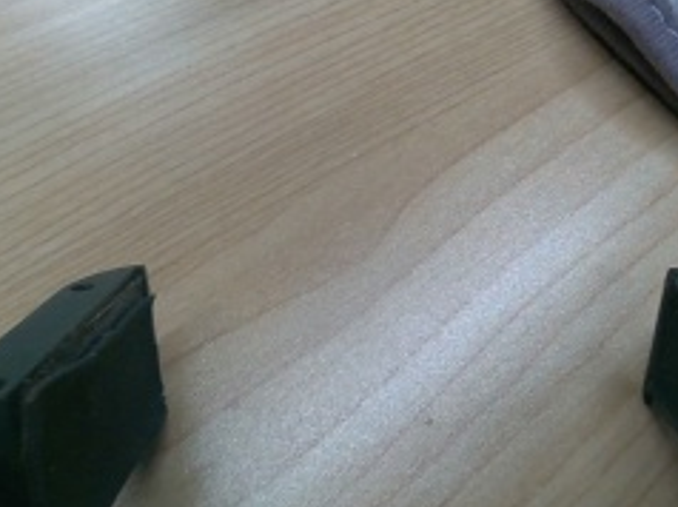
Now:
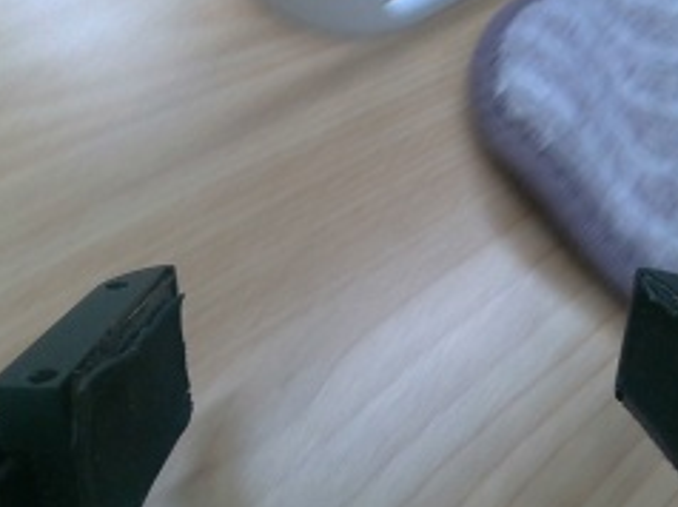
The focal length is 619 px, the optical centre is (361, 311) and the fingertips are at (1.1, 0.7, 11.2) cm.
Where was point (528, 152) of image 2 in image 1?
out of view
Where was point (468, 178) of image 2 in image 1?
[540, 24]
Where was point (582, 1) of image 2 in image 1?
out of view
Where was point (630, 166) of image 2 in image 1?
out of view
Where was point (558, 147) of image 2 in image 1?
out of view
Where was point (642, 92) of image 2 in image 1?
out of view
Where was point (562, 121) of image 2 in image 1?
out of view
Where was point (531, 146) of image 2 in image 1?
out of view
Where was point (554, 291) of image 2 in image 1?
[637, 139]
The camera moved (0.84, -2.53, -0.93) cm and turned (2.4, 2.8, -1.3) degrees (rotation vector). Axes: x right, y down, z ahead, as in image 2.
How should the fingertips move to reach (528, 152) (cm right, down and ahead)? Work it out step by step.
In image 1: out of view, so can't triangulate
Depth ≈ 14.4 cm
Right of the camera = (x − centre x) × depth / focal length = (528 − 361) × 14.4 / 619 = 3.9 cm
Down from the camera = (y − centre y) × depth / focal length = (152 − 311) × 14.4 / 619 = -3.7 cm
Offset = (right, down, depth) − fingertips = (3.9, -3.7, 14.4) − (1.1, 0.7, 11.2) = (2.8, -4.4, 3.2) cm
Would the fingertips close on that exact spot? no
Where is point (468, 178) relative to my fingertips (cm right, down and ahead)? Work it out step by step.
In image 1: (540, 24)
Lens distortion: small
Corrected for the turn = (540, 24) rotated by (-2.4, -2.8, 1.3) degrees = (511, 62)
Parallax in y = 62 − 178 = -116 px
Pixels from centre = 62 − 311 = -249 px
Depth = (focal length × move down − pixels from centre × move ahead) / parallax = (619 × (-2.53) − (-249) × (-0.93)) / (-116) = (-1566.07 − 231.57) / (-116) = -1797.64 / (-116) = 15.5 cm
Right of the camera = (x − centre x) × depth / focal length = (468 − 361) × 15.5 / 619 = 2.7 cm
Down from the camera = (y − centre y) × depth / focal length = (178 − 311) × 15.5 / 619 = -3.3 cm
Offset = (right, down, depth) − fingertips = (2.7, -3.3, 15.5) − (1.1, 0.7, 11.2) = (1.6, -4.0, 4.3) cm
Would the fingertips close on that exact spot? no
